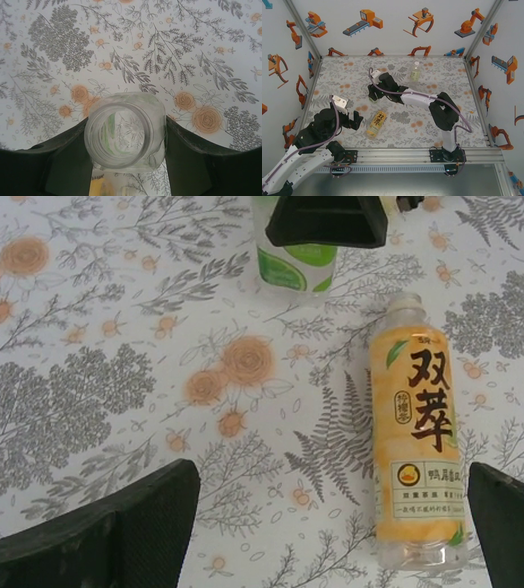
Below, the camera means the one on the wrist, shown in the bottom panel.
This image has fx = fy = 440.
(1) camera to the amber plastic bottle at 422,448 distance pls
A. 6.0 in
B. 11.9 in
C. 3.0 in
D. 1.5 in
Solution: B
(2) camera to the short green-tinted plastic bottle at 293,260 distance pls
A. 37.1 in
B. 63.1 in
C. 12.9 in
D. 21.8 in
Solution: C
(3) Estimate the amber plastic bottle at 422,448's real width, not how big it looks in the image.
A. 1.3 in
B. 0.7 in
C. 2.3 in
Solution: C
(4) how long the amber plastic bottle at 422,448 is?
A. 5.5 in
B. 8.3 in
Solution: B
